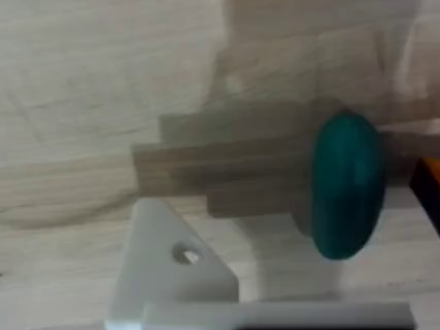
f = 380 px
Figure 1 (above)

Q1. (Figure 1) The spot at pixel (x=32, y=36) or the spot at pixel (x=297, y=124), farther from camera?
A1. The spot at pixel (x=297, y=124).

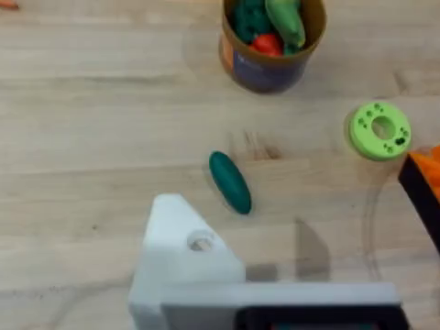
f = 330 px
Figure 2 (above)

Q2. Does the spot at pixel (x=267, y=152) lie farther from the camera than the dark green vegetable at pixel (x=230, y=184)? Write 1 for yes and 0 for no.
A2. 1

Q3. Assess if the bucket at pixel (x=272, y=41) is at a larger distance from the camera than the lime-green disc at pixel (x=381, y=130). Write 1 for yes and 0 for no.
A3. 0

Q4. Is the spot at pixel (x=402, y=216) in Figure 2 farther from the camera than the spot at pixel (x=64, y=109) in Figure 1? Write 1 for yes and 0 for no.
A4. 1

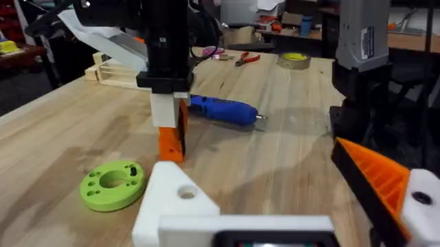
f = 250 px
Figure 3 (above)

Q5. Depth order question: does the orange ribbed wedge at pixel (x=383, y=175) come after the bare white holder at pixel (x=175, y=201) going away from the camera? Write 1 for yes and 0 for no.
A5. 1

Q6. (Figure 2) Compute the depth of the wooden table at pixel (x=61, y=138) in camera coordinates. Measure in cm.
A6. Roughly 48.1 centimetres.

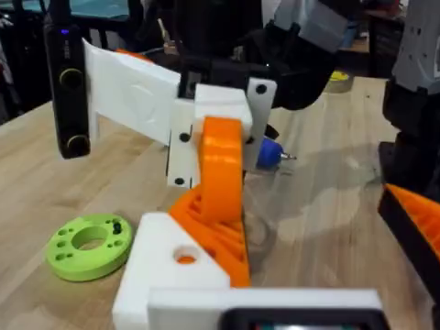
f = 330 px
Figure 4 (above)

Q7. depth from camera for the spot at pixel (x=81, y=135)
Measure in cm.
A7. Roughly 30.8 centimetres.

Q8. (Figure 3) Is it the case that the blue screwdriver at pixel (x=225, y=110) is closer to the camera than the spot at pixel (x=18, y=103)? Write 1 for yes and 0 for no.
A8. 1

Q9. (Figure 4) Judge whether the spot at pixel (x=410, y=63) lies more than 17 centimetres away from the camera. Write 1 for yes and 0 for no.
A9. 1

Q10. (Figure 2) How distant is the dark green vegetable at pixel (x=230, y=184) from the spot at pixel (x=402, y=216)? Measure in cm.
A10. Roughly 25.5 centimetres.

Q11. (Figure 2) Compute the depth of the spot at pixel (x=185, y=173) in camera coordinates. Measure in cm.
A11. Roughly 47.2 centimetres.

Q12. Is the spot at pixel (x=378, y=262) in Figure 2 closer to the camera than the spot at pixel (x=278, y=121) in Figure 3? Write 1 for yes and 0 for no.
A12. 1

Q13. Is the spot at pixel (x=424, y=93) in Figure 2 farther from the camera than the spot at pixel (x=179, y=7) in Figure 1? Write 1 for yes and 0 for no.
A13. 1

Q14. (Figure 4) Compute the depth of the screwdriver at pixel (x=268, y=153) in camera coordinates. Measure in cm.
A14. Roughly 49.2 centimetres.

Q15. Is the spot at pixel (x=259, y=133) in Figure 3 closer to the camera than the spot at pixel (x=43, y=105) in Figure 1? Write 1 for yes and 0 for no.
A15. 0

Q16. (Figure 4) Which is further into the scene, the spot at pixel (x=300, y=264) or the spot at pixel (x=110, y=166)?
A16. The spot at pixel (x=110, y=166).

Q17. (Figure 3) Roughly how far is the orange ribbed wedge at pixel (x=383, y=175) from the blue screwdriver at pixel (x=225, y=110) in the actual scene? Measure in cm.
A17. Roughly 36.7 centimetres.

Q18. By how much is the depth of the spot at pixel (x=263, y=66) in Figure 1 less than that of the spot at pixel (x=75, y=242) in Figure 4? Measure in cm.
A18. 23.4 centimetres.

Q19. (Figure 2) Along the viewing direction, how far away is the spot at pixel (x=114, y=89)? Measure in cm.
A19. Roughly 52.1 centimetres.

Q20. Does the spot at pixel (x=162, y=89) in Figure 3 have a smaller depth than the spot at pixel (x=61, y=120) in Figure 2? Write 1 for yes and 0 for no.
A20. 1

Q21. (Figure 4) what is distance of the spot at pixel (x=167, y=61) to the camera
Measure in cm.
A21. Roughly 82.0 centimetres.

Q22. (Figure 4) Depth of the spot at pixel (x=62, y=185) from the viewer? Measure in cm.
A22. Roughly 48.6 centimetres.

